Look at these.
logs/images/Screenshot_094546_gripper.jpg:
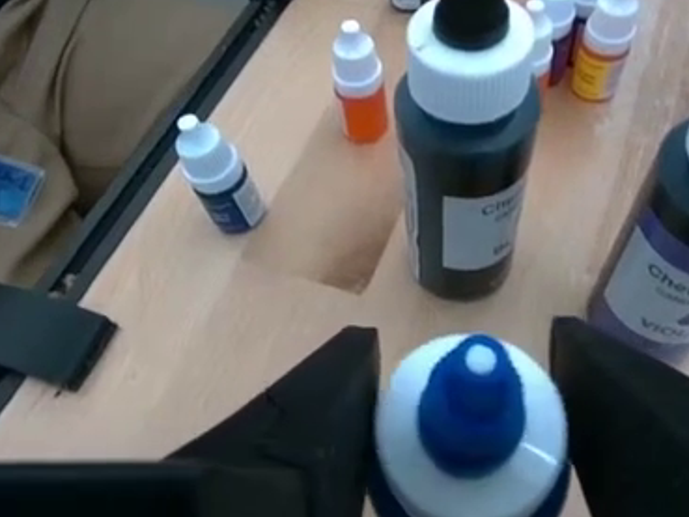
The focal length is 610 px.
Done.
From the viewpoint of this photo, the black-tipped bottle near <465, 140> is 5 inches away.
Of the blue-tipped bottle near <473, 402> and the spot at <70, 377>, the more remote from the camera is the spot at <70, 377>.
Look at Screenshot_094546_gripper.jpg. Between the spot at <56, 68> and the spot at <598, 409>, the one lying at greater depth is the spot at <56, 68>.
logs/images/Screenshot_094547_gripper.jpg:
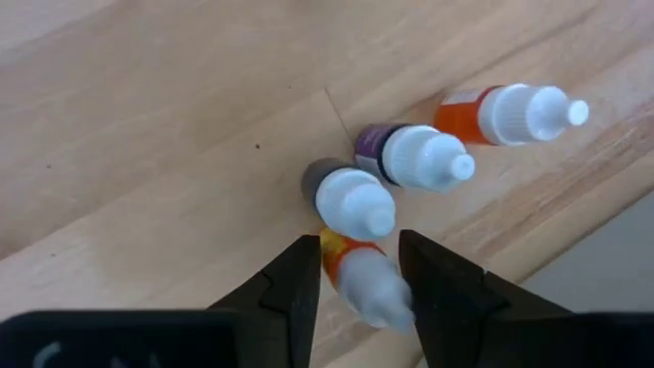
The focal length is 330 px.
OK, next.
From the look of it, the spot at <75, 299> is 4 inches from the camera.
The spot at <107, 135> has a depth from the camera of 4 inches.
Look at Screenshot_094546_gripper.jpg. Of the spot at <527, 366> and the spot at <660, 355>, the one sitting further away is the spot at <660, 355>.
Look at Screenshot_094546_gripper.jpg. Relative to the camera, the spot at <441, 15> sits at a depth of 5 inches.
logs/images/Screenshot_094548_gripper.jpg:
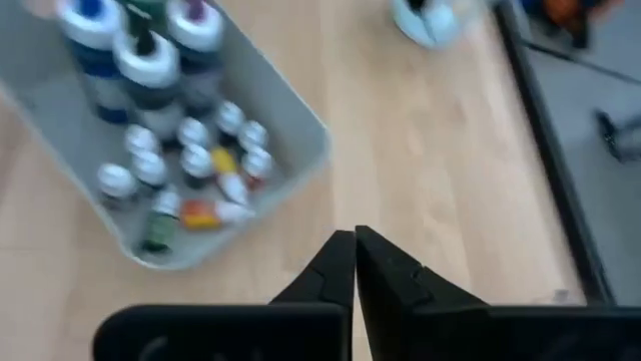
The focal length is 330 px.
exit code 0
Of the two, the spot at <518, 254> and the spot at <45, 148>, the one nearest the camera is the spot at <45, 148>.
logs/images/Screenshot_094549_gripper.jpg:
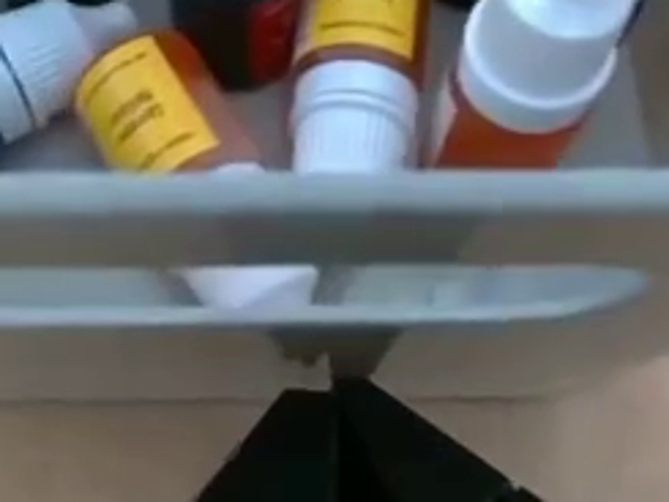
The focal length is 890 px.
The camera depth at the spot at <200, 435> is 5 inches.
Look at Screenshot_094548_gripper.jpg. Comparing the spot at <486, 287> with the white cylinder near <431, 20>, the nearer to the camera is the spot at <486, 287>.
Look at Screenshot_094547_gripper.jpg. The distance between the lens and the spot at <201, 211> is 4 inches.
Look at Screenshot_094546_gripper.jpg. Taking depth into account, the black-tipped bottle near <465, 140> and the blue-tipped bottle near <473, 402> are 3 inches apart.
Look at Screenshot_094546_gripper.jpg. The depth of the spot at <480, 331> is 7 inches.
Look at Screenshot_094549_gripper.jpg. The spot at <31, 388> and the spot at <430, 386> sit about 2 inches from each other.
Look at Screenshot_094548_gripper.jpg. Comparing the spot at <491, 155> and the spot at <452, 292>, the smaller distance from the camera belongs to the spot at <452, 292>.
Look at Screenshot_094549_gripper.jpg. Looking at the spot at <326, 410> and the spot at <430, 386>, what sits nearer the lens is the spot at <326, 410>.
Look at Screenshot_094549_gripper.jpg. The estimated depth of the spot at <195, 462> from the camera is 5 inches.
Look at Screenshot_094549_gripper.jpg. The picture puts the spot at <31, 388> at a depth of 4 inches.
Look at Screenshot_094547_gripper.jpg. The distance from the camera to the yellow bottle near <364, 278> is 3 inches.
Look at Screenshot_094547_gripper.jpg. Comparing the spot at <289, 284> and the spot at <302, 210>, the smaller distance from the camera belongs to the spot at <289, 284>.
